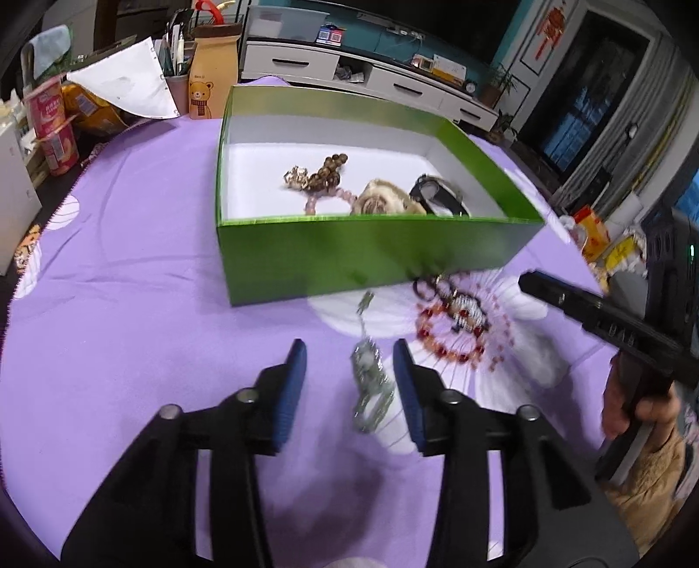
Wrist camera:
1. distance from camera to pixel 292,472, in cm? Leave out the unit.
11
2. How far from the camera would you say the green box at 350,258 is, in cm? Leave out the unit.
15
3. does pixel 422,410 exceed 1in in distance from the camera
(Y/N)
Y
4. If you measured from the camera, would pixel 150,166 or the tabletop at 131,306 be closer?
tabletop at 131,306
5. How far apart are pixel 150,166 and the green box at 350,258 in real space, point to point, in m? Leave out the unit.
0.24
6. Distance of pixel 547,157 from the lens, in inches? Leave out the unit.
83
